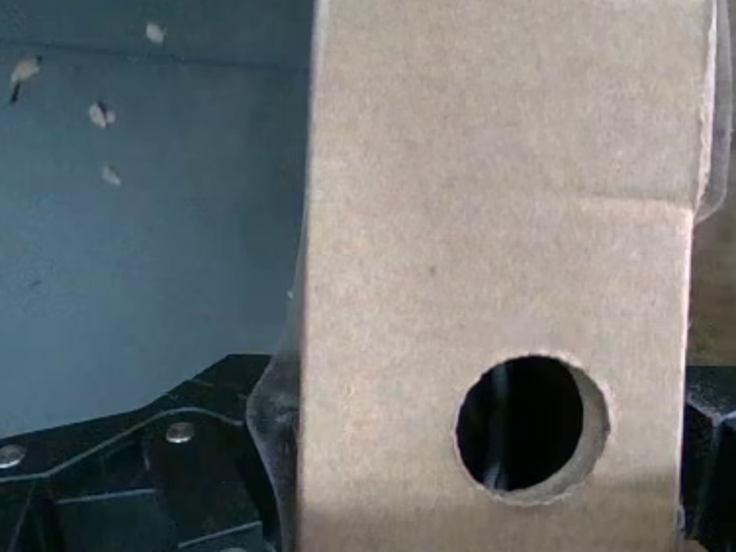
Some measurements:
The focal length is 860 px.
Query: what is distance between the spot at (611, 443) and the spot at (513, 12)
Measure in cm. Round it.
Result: I get 6 cm.
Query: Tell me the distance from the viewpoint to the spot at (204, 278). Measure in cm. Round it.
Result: Maybe 36 cm.
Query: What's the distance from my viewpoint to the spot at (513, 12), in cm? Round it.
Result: Depth: 11 cm.
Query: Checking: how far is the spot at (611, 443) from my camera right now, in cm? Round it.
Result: I'd estimate 11 cm.
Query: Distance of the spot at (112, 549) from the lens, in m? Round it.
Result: Approximately 0.11 m.
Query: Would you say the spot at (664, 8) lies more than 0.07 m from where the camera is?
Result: yes
